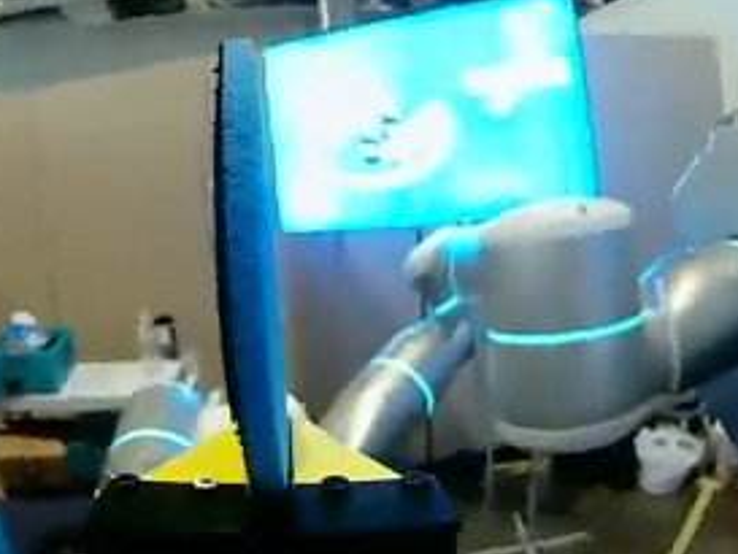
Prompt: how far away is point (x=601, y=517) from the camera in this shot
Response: 198.9 cm.

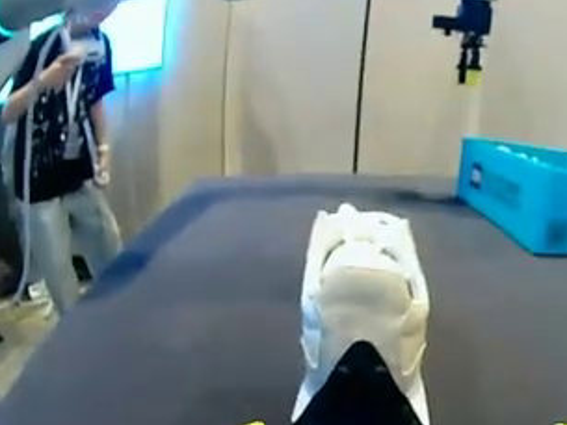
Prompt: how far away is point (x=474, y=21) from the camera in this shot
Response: 64.0 cm.

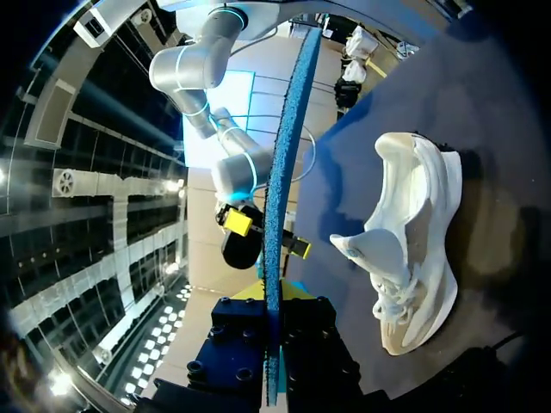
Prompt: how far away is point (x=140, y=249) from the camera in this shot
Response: 448.6 cm.

